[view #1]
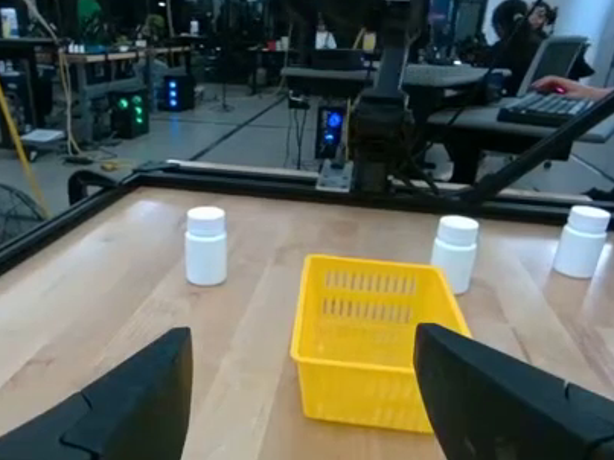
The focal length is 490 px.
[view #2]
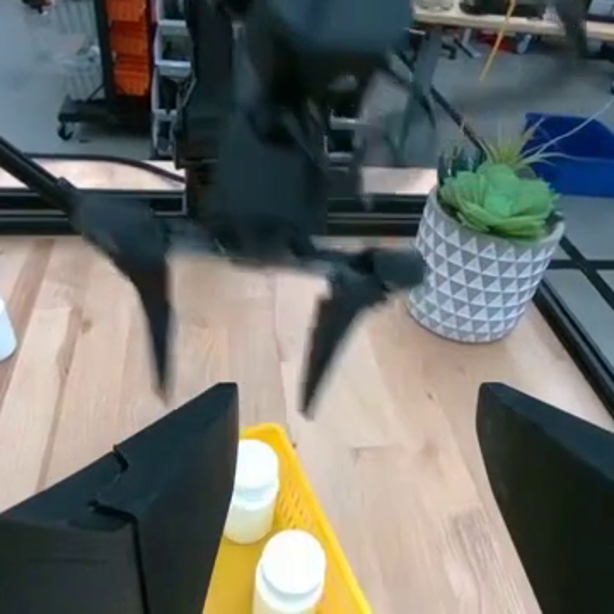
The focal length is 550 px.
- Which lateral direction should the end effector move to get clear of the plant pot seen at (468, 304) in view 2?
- Left.
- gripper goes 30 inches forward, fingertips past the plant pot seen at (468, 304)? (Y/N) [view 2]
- Y.
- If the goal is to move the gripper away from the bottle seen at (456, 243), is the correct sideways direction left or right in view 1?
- Left.
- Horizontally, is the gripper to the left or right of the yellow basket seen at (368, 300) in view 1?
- Left.
